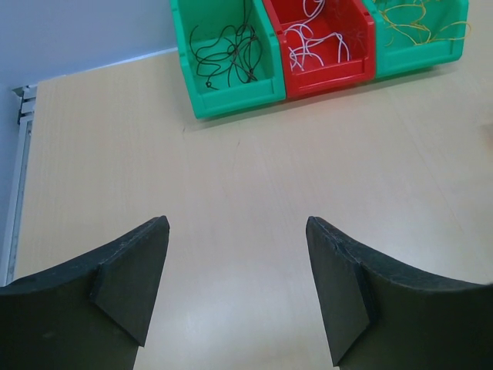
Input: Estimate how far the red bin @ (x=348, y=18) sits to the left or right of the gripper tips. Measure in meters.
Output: Right by 0.141 m.
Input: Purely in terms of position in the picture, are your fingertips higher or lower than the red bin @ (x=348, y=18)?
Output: Lower.
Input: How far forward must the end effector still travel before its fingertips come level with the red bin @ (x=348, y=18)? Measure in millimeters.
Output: 349 mm.
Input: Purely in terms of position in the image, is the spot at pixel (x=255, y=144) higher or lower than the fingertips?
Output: Higher.
